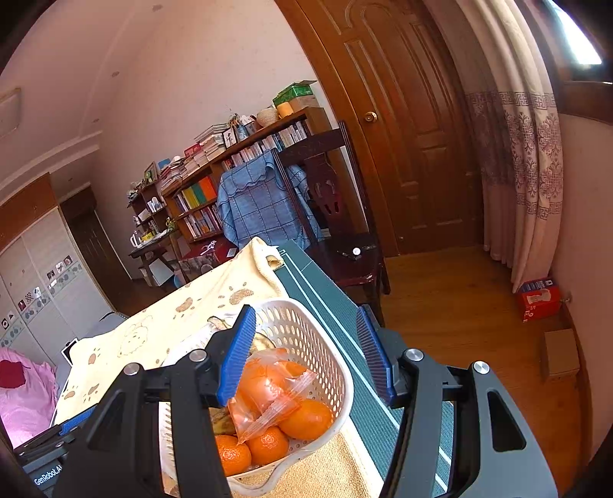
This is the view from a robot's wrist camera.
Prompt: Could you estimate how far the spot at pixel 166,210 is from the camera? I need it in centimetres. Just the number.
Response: 244.5

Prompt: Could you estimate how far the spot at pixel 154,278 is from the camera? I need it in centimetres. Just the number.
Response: 283.1

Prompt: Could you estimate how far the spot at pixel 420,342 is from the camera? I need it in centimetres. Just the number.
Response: 91.0

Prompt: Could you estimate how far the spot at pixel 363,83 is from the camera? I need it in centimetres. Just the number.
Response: 107.2

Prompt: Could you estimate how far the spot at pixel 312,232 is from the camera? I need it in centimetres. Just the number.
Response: 126.7

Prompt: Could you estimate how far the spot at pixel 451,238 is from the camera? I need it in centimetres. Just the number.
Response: 132.5

